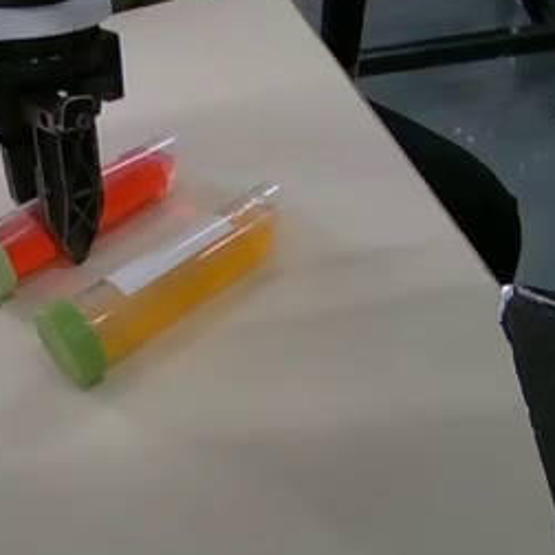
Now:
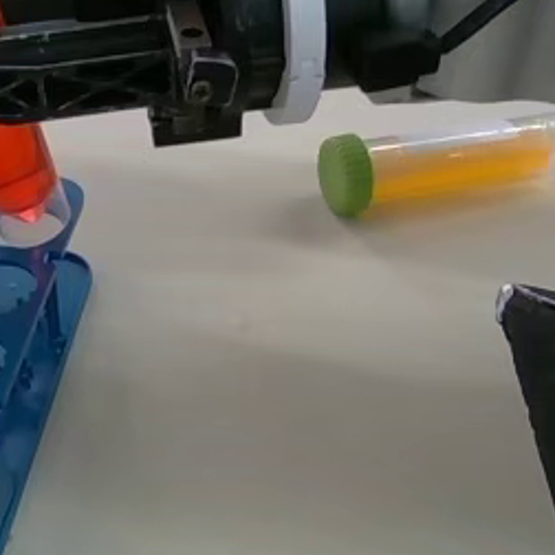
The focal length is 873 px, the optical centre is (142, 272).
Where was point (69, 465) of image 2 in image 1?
out of view
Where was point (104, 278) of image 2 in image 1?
out of view
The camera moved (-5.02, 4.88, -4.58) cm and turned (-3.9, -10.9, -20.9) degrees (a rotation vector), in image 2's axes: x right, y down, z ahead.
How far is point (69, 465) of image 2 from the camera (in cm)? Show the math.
In image 1: out of view, so can't triangulate
Estimated depth ~ 29.7 cm
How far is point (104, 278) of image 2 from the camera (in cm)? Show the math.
In image 1: out of view, so can't triangulate
Estimated depth ~ 37.8 cm
